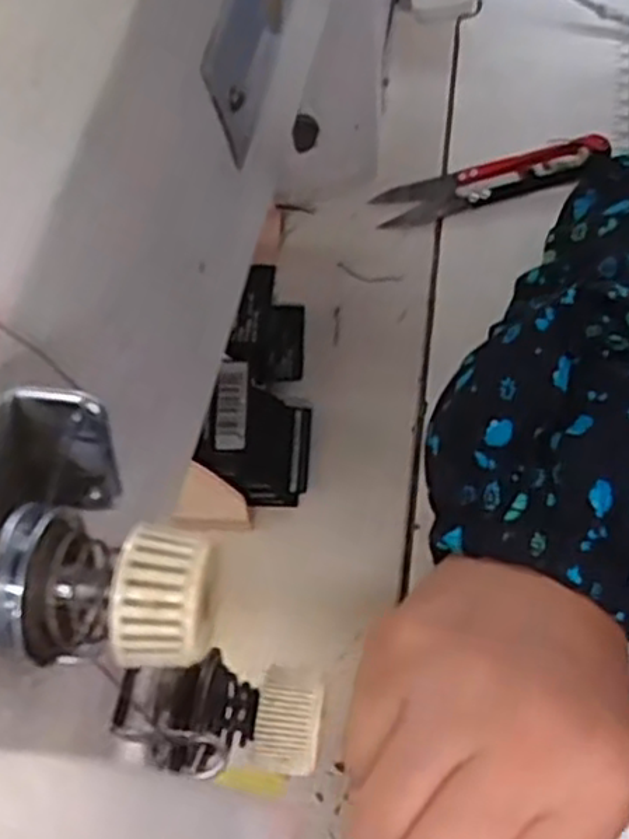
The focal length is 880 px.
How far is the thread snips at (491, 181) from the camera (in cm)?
38.9
